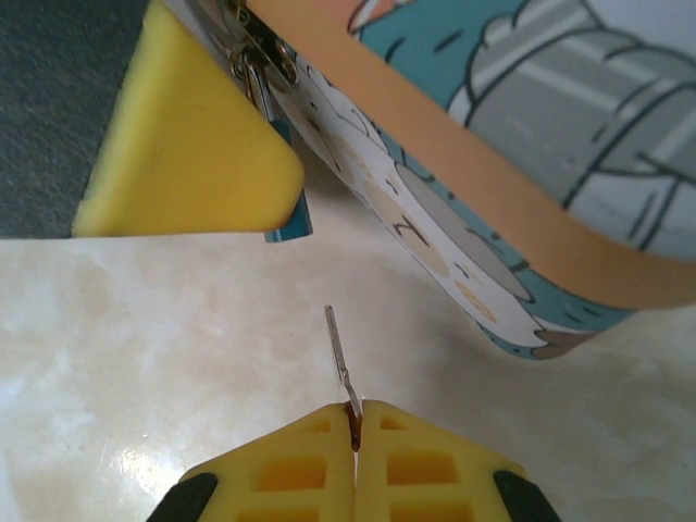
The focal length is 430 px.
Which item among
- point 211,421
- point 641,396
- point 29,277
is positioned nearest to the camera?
point 641,396

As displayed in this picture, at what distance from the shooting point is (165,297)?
14.3 centimetres

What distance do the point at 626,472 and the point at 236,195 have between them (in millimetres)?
113

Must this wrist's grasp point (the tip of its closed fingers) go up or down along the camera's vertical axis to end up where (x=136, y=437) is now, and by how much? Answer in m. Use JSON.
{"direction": "down", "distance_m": 0.018}

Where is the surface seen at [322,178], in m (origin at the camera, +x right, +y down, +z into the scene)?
(-0.009, -0.029, 0.142)

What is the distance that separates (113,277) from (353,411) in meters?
0.107

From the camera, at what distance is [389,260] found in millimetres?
131

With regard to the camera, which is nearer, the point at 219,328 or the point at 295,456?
the point at 295,456

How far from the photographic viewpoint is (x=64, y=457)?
13.6cm

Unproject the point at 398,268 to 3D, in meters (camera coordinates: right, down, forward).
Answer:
(0.015, 0.001, 0.130)

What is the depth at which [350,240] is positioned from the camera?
135 millimetres

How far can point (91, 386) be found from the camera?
0.140m

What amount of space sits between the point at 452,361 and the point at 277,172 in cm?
7.2

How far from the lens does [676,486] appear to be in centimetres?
10.2

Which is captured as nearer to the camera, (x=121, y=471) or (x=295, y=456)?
(x=295, y=456)

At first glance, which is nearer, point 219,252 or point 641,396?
point 641,396

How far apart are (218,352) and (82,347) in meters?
0.051

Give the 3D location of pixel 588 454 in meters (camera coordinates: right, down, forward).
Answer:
(0.061, 0.048, 0.108)

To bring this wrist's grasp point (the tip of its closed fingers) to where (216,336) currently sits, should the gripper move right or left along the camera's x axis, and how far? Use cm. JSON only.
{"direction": "left", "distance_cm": 4.2}

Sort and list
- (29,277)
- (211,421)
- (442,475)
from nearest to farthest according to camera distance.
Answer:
(442,475), (211,421), (29,277)

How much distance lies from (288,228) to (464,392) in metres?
0.066

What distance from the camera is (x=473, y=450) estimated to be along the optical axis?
7.0cm

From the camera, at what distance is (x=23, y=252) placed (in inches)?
6.28

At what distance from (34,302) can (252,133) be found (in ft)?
0.423

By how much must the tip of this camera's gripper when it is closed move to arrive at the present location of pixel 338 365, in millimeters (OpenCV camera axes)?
(-3, -6, 30)

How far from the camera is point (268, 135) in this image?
0.079m

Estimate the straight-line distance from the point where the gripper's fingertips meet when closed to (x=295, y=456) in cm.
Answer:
2.5
